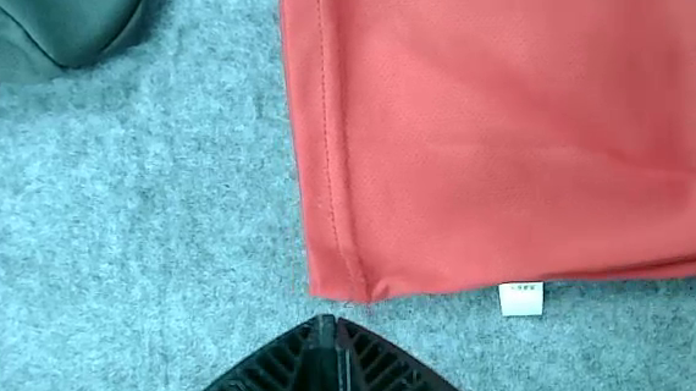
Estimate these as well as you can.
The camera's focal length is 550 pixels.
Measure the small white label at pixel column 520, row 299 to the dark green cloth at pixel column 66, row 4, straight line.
The distance of the small white label from the dark green cloth is about 18.2 centimeters.
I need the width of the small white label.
The estimated width of the small white label is 1.6 centimeters.
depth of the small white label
From the viewpoint of this photo, the small white label is 20.2 centimeters away.
